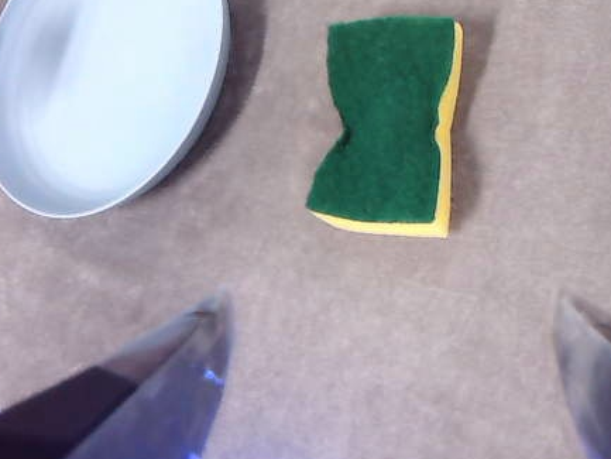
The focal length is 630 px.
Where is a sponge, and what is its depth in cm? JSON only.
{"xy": [387, 124], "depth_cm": 29.9}
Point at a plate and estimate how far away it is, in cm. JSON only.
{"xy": [102, 60], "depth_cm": 42.5}
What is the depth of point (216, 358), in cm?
9.9
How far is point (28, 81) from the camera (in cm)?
44.7
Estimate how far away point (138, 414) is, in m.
0.074
